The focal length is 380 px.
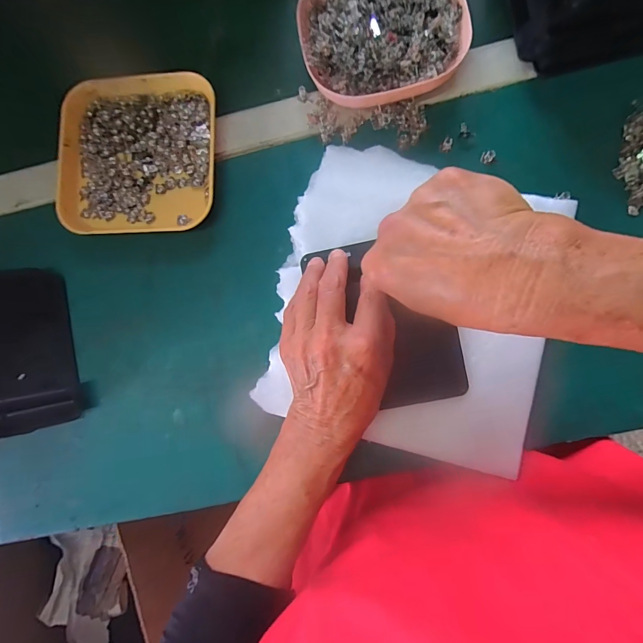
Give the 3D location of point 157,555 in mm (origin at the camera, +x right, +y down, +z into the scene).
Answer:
(-211, 301, 490)

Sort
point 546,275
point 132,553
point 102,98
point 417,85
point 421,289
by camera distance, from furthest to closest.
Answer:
point 132,553 → point 102,98 → point 417,85 → point 421,289 → point 546,275

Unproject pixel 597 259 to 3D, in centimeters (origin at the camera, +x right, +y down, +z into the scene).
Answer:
(12.2, -2.8, 16.8)

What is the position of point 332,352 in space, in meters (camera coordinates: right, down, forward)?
(0.007, 0.020, 0.249)

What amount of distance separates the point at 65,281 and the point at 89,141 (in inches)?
5.25

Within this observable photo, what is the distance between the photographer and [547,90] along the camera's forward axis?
32.7 centimetres

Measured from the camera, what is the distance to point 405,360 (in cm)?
31.3

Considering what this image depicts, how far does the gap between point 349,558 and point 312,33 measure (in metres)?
0.409

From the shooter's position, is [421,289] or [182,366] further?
[182,366]

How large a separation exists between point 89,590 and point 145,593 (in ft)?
1.603

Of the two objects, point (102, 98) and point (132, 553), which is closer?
point (102, 98)

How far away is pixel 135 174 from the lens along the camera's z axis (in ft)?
1.152

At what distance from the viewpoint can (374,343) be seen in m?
0.250

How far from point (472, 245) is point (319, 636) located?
22.1 cm

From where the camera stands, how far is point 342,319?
26.3cm

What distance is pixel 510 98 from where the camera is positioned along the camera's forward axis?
0.327 meters

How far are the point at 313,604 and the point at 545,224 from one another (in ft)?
0.796

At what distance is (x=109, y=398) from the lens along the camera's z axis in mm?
347

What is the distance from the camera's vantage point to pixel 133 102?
35.5cm

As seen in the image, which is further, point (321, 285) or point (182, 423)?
point (182, 423)

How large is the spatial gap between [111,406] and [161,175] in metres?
0.216

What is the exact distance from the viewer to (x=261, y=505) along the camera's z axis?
270 millimetres

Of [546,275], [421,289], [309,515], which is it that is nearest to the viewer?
[546,275]
